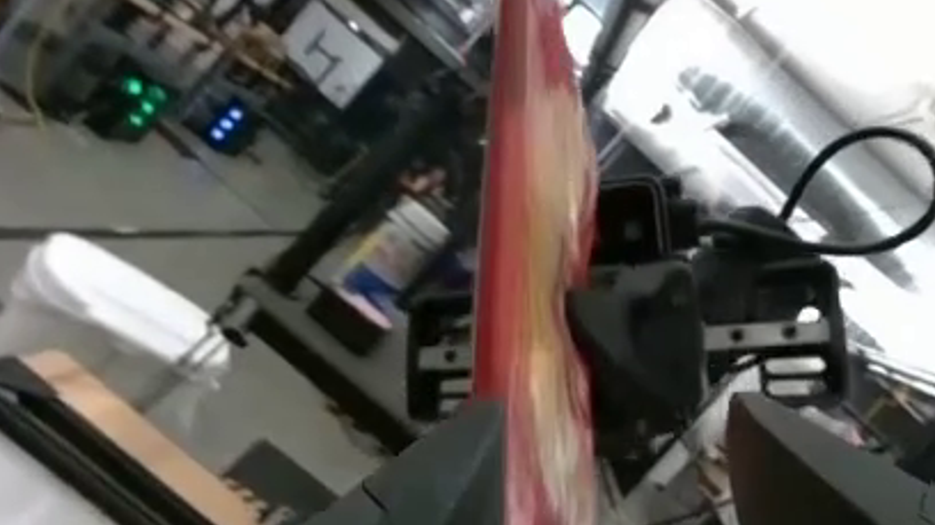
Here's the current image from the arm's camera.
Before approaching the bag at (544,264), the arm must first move 0.012 m left and 0.000 m up.
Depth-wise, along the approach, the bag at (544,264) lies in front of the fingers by 0.087 m.
